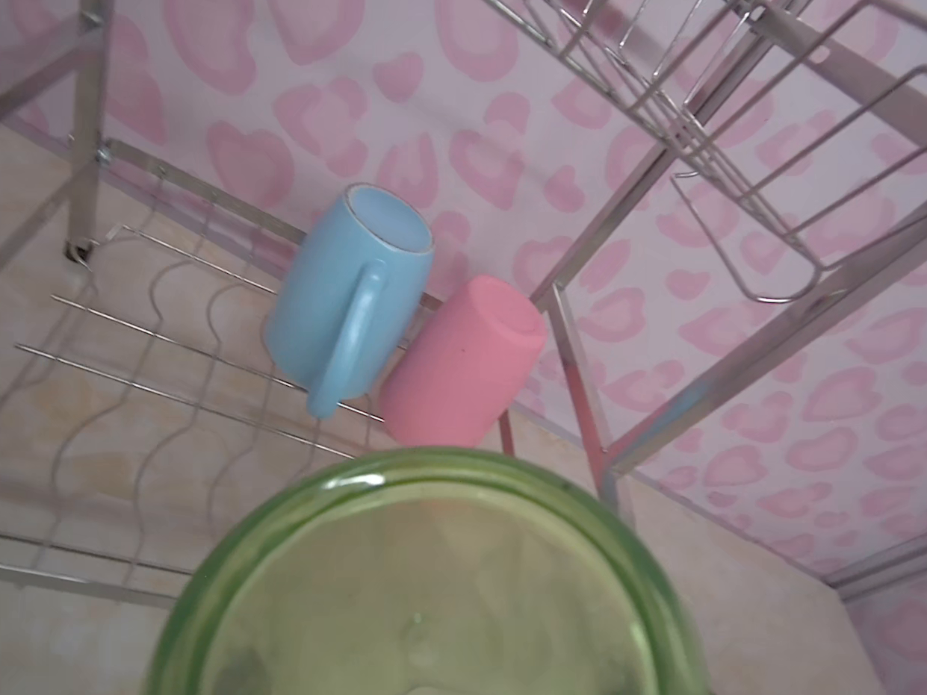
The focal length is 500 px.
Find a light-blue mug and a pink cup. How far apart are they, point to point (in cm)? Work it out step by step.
Light-blue mug: pixel (353, 287), depth: about 27.3 cm
Pink cup: pixel (458, 376), depth: about 30.2 cm
Offset in the image plane: about 7.3 cm
Depth offset = 30.2 - 27.3 = 2.9 cm
Distance = sqrt(offset in the image plane^2 + depth offset^2) = sqrt(7.3^2 + 2.9^2) = 7.9 cm
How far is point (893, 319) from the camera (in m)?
0.470
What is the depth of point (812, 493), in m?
0.622
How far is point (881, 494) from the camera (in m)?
0.611
